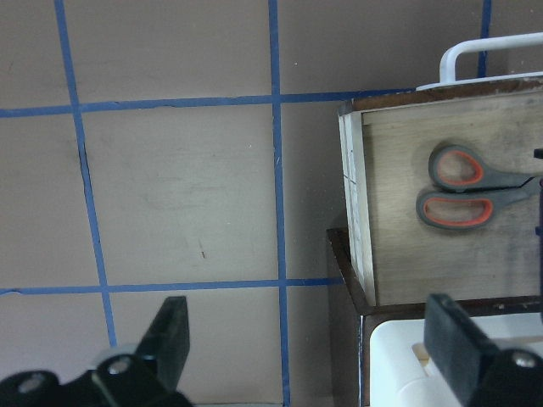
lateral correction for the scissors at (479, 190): right: 16.9 cm
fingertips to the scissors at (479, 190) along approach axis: 21.6 cm
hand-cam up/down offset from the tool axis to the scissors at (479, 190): up: 0.7 cm
